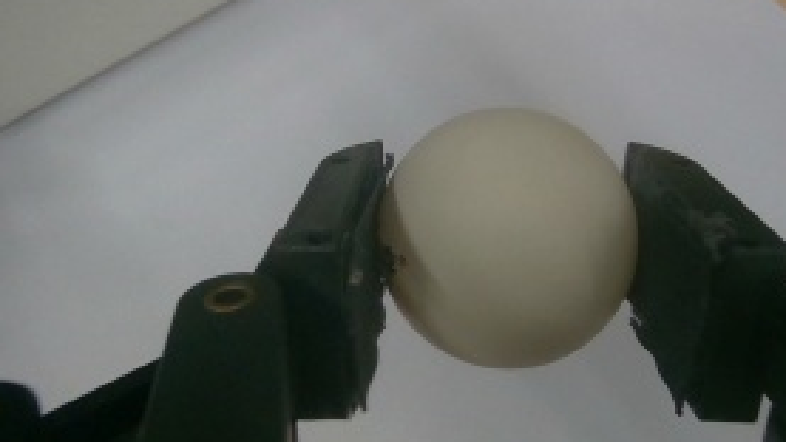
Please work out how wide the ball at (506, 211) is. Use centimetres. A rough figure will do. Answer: I'd say 4cm.
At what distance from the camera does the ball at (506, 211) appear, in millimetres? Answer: It's roughly 87mm from the lens.
